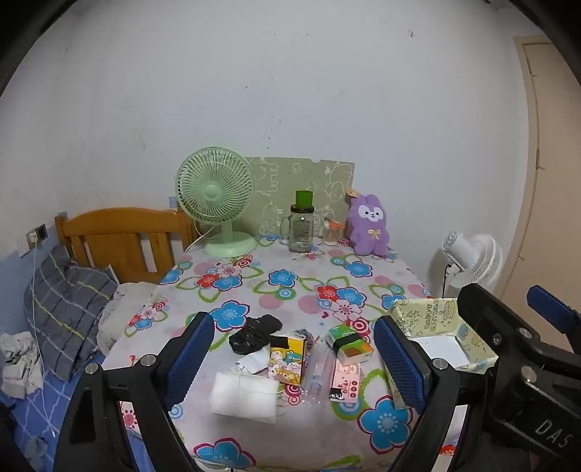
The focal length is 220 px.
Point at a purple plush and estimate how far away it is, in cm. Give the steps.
Location: (369, 225)
Endpoints: (347, 227), (386, 225)
Apparent size = √((386 - 347)² + (227 - 225)²) = 39 px
Real size ≈ 13.0 cm
Depth = focal length · real size / apparent size = 220 · 13.0 / 39 = 73.3 cm
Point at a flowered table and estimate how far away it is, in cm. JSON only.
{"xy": [327, 291], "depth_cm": 51.5}
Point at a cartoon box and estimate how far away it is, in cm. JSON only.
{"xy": [287, 363], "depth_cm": 28.3}
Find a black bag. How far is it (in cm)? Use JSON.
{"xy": [254, 334], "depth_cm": 34.5}
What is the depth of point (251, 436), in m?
0.210
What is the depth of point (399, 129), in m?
0.651
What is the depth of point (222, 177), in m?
0.508
